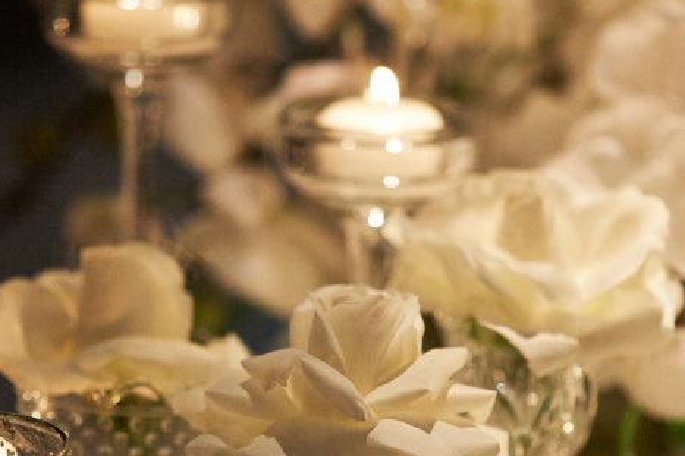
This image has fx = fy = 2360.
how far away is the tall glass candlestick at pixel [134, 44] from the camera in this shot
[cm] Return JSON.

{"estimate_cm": 92.8}

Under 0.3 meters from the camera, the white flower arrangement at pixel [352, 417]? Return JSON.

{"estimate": false}

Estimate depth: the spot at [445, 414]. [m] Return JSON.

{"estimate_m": 0.667}

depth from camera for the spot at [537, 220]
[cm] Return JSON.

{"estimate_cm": 75.5}

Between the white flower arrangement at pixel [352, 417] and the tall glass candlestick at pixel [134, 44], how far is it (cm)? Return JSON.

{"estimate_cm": 32.2}

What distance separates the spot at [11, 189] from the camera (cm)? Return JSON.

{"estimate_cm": 128.0}

